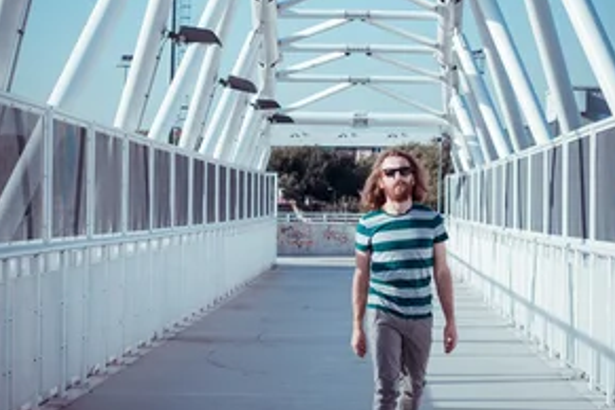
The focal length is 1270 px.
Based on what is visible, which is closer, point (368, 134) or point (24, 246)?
point (24, 246)

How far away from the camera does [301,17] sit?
39658mm

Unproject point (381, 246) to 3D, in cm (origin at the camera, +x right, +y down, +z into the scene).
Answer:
(41, 23, 700)

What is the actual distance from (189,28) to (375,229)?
50.3ft

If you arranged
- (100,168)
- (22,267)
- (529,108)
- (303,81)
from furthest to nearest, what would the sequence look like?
(303,81), (529,108), (100,168), (22,267)

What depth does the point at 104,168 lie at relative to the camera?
12587mm

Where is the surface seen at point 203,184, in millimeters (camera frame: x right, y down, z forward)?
(-1697, -330, 20926)

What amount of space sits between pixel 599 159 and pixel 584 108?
1830cm

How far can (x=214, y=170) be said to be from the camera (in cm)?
2274

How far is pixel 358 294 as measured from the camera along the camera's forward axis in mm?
7204

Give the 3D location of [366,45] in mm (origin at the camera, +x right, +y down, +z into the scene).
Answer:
(2043, -5505, 43897)

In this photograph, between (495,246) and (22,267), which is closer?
(22,267)

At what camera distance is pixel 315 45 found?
4343 centimetres

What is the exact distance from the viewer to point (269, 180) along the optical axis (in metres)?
38.3

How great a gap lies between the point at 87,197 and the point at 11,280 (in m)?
2.70

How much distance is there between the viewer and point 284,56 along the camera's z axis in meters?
45.5

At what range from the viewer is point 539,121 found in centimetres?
2091

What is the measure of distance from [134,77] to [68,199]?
8.55 m

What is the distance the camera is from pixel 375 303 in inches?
275

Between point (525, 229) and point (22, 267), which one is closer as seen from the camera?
point (22, 267)

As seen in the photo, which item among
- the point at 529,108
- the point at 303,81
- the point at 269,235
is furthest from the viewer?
the point at 303,81

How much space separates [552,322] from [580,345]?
6.62 ft

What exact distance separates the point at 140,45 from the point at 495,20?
9379 millimetres
